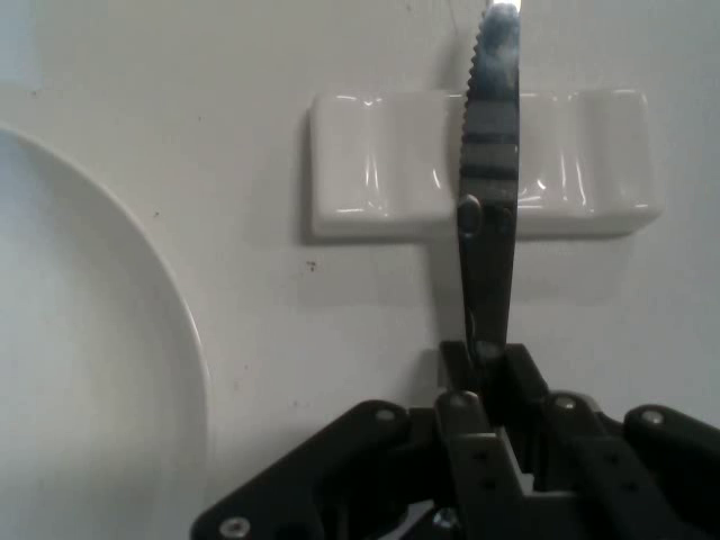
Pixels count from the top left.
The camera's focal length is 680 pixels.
What's the camera depth reading for the knife at (492,204) (inches)? Answer in JSON.
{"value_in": 7.3}

What's the camera depth reading for the point at (673,192) (inches)? Answer in JSON.
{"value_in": 8.3}

What's the camera depth reading for the point at (654,34) (inches)? Answer in JSON.
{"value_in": 8.5}

What's the camera depth reading for the point at (660,29) (inches)? Answer in JSON.
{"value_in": 8.5}

What's the camera depth reading for the point at (504,468) (inches)? Answer in JSON.
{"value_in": 4.3}

What's the camera depth reading for the point at (361,284) (inches)? Answer in JSON.
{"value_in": 8.0}

